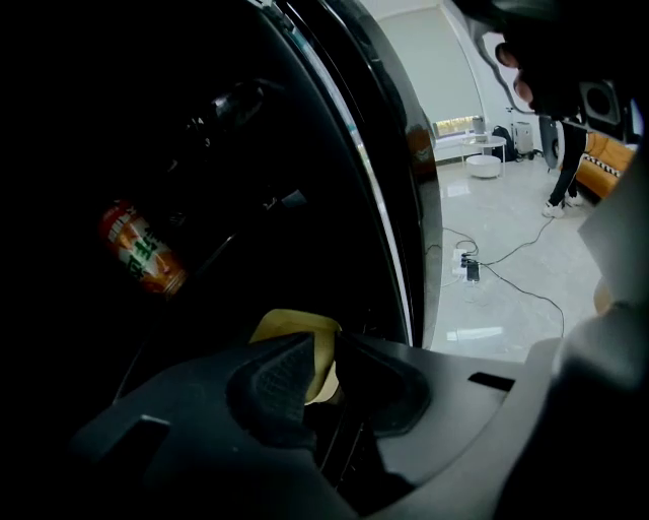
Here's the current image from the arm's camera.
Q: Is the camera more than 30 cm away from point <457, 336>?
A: Yes
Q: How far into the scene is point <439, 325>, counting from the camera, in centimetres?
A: 76.3 cm
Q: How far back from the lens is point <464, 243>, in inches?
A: 38.0 in
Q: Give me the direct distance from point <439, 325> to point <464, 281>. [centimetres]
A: 35.3 cm
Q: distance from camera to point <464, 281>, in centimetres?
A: 81.3 cm
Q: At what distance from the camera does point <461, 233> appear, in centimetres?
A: 102.8 cm
